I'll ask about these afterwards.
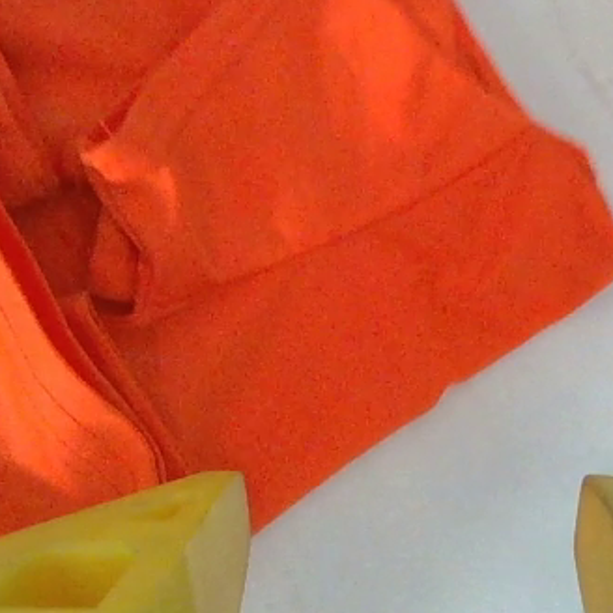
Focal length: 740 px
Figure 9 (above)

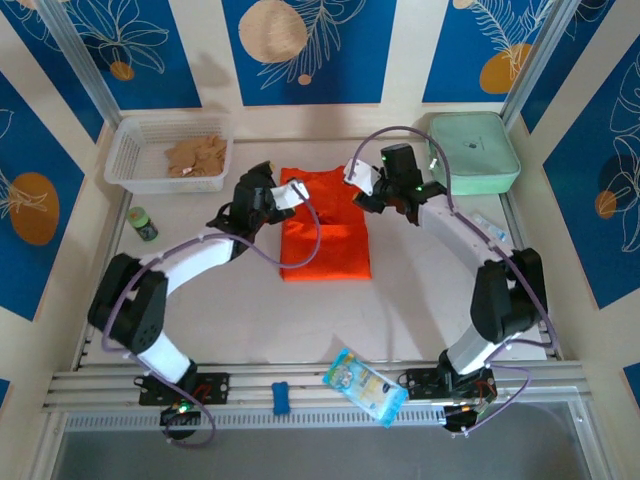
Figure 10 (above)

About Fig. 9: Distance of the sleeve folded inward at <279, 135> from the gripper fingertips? 8.0 inches
